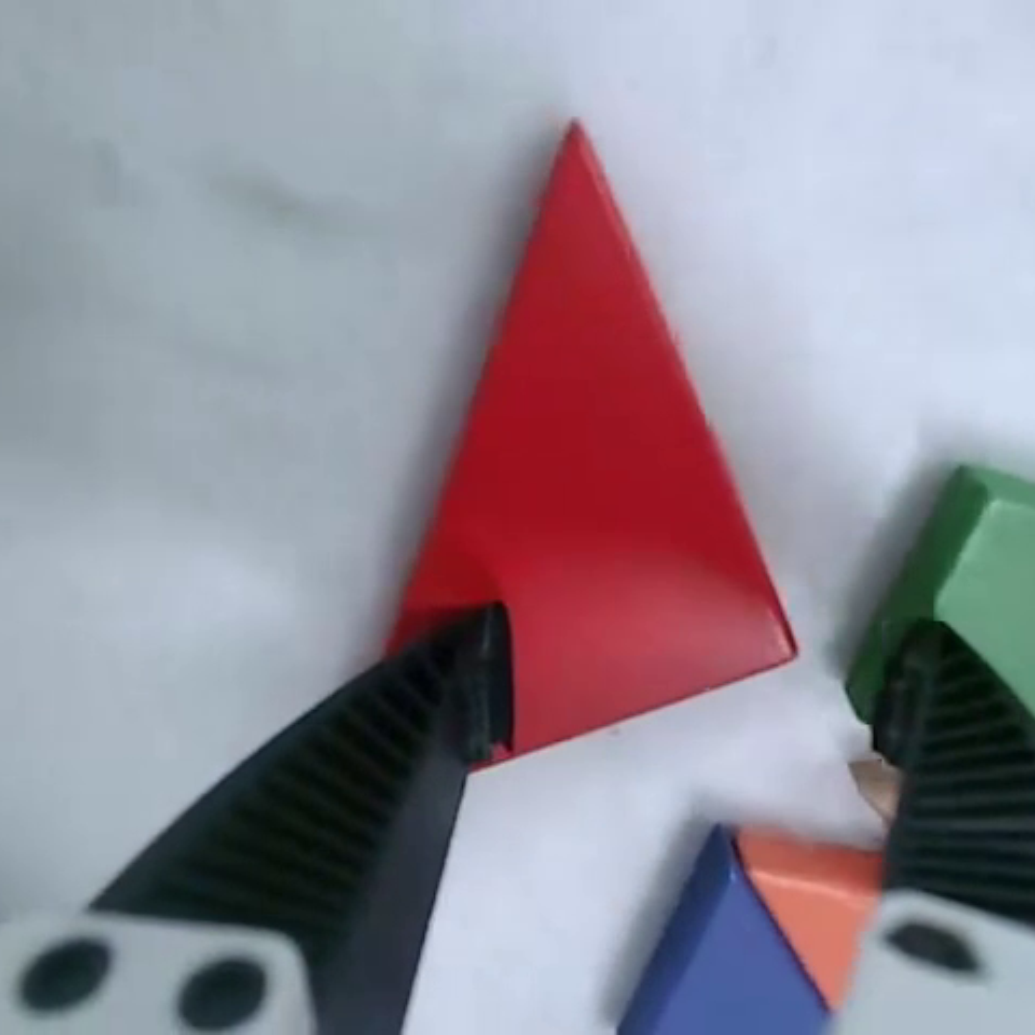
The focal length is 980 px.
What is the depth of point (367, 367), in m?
0.130
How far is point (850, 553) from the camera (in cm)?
14.1
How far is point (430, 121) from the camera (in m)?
0.118
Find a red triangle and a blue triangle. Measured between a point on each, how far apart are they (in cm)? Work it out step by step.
Red triangle: pixel (587, 512), depth ~ 13.4 cm
Blue triangle: pixel (725, 975), depth ~ 16.9 cm
Gap across the image ~ 8.4 cm
Depth gap = 16.9 - 13.4 = 3.5 cm
Total distance = sqrt(gap across the image**2 + depth gap**2) = sqrt(8.4**2 + 3.5**2) = 9.1 cm
